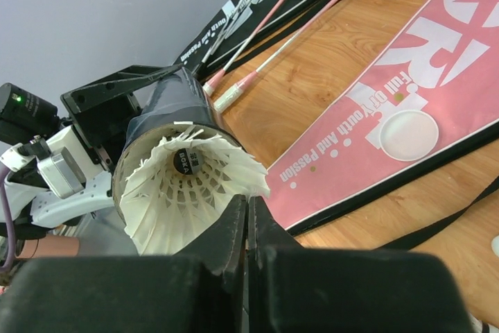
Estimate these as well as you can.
If this photo were printed on thin paper and viewed from the back against a light, which side would the pink cover at column 452, row 78 be on, left or right?

left

To keep the pink cover at column 452, row 78 in view, which half of the photo should you cover, the left or right?

left

